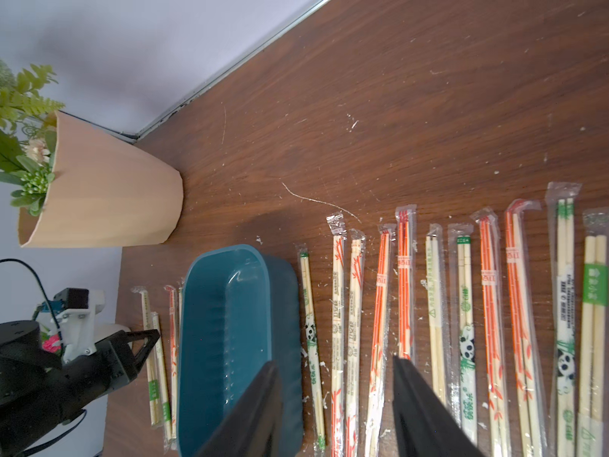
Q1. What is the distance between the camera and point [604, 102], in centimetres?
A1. 19.0

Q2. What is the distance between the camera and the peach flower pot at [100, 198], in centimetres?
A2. 41.2

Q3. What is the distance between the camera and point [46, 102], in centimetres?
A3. 40.3

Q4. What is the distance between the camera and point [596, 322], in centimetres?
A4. 16.7

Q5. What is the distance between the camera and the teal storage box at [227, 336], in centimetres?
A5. 38.7

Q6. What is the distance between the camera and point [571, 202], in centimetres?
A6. 18.9

